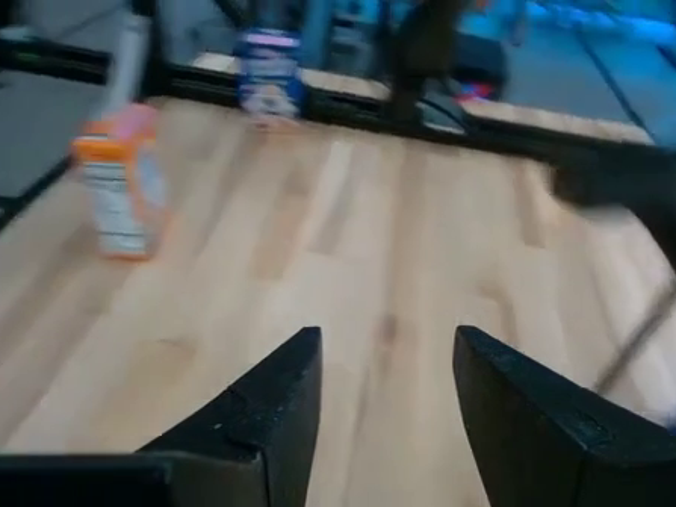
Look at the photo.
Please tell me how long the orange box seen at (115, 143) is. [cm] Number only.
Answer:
12.6
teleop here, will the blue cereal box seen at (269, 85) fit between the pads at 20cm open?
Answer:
Yep.
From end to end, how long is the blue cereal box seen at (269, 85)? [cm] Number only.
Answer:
12.1
